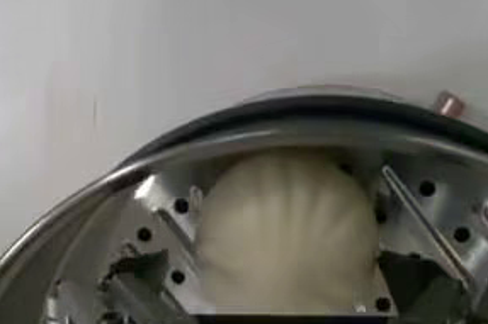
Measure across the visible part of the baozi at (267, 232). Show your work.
Real size ≈ 7.6 cm
Opposite edges: (199, 232), (378, 232)
Size in the image = 378 - 199 = 179 px
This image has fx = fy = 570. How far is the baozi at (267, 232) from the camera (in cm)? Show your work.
Depth = focal length · real size / size in the image = 570 · 7.6 / 179 = 24.2 cm
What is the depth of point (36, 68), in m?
0.41
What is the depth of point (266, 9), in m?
0.38
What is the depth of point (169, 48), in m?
0.40
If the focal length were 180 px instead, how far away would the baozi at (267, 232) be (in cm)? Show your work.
Depth = focal length · real size / size in the image = 180 · 7.6 / 179 = 7.6 cm
